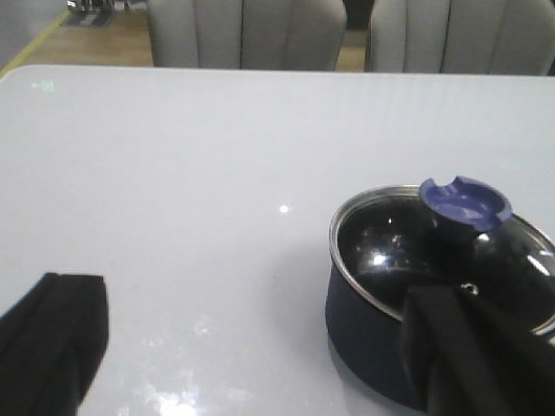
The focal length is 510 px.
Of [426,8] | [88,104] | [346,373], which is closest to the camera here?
[346,373]

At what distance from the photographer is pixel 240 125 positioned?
0.719 m

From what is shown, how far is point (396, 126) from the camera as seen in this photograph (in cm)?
74.7

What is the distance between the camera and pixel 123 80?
2.695 ft

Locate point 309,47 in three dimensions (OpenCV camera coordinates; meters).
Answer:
(0.078, -0.393, 1.260)

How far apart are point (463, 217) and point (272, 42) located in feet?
3.431

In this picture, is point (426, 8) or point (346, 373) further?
point (426, 8)

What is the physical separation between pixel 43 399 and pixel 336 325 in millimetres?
336

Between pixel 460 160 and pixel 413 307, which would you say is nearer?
pixel 413 307

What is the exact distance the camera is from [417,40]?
1309mm

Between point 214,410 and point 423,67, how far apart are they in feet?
3.870

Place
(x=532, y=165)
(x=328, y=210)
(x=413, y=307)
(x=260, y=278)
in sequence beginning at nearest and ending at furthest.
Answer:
(x=413, y=307) → (x=260, y=278) → (x=328, y=210) → (x=532, y=165)

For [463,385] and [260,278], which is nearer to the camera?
[463,385]

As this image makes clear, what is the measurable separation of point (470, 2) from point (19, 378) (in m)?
1.424

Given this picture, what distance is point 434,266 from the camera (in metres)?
0.360

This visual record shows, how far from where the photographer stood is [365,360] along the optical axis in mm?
376

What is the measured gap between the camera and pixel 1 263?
18.44 inches

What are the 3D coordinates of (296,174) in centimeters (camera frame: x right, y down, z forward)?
(2.4, -4.0, 62.4)

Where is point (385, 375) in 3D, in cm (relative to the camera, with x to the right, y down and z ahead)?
(7.5, 11.7, 36.9)

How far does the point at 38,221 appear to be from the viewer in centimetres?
52.0

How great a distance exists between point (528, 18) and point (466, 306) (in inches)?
53.88

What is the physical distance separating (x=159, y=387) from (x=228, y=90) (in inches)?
21.27

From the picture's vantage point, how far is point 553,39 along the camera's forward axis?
1.238m
